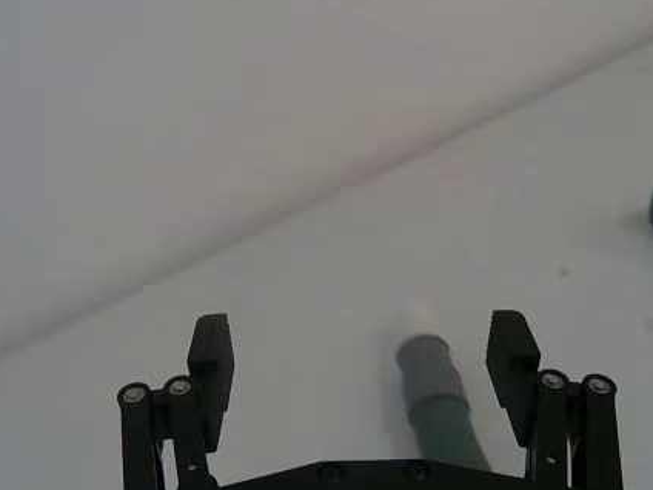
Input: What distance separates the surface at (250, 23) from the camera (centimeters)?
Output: Roughly 36.5cm.
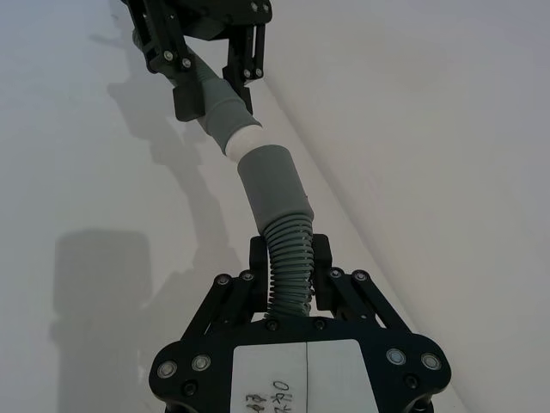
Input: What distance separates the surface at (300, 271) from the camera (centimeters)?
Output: Roughly 14.9cm.
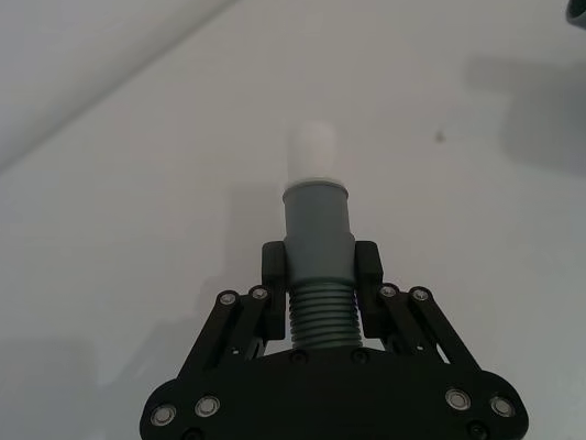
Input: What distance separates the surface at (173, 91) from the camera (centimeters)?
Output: Roughly 26.6cm.
